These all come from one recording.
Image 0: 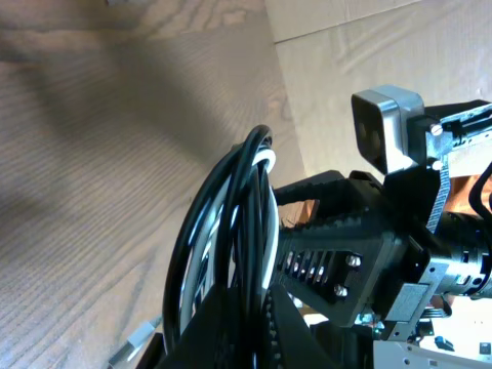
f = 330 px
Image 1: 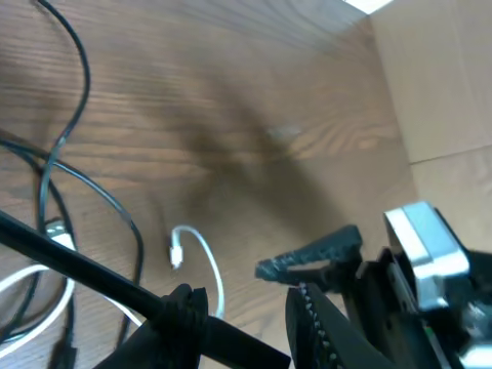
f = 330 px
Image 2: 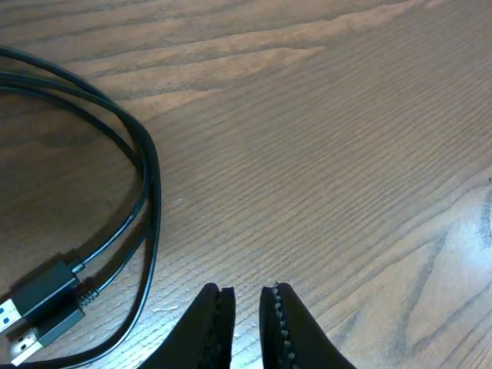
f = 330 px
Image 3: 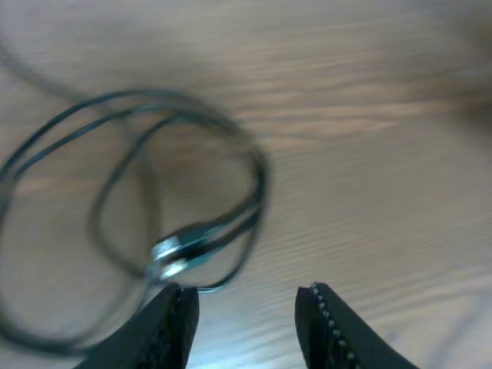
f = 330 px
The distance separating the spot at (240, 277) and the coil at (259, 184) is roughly 8.1 centimetres.
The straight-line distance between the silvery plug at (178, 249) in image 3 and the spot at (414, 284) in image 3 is 21.1 centimetres.
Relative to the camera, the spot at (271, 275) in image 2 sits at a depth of 21.3 centimetres.
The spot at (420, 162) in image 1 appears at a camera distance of 84.3 centimetres.
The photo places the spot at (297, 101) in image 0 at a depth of 84.6 centimetres.
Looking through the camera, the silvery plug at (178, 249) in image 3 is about 26.6 centimetres away.
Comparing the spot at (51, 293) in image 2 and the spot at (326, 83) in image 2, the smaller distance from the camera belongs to the spot at (51, 293) in image 2.
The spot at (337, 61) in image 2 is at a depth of 26.5 centimetres.
